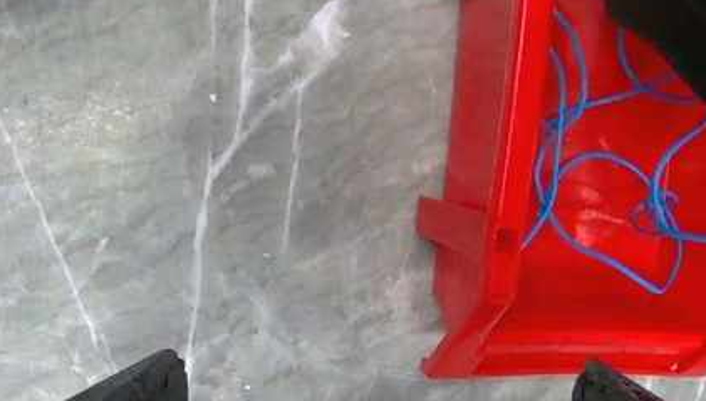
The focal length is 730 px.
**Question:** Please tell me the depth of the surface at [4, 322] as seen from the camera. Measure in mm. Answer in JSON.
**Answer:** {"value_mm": 250}

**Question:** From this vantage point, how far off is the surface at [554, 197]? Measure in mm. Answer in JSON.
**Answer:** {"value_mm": 284}

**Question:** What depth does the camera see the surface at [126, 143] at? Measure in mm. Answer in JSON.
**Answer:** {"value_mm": 255}

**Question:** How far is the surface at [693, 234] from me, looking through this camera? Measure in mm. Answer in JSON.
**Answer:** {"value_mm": 281}

